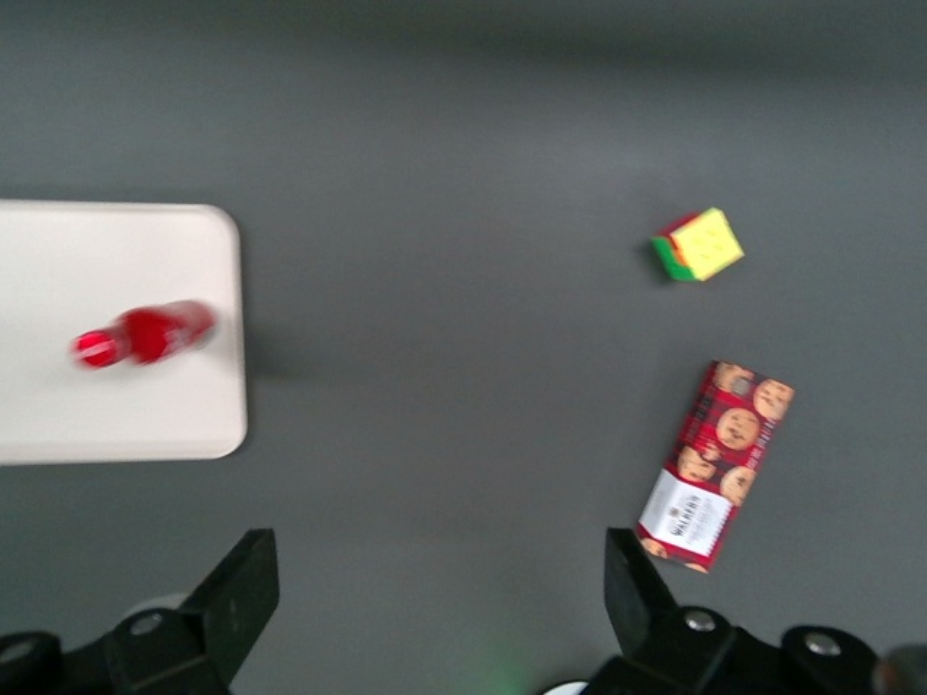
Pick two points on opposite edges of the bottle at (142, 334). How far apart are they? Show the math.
Physical size ≈ 4.7 cm
Edges: (134, 308), (152, 362)
Apparent size = √((152 - 134)² + (362 - 308)²) = 57 px
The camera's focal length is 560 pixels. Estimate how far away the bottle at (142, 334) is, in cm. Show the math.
Distance = focal length · physical size / apparent size = 560 · 4.7 / 57 = 46.2 cm
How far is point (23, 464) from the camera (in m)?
0.59
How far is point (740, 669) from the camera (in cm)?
8.8
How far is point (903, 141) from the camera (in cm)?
65.2
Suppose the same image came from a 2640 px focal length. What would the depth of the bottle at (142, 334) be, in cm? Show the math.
Distance = focal length · physical size / apparent size = 2640 · 4.7 / 57 = 217.7 cm
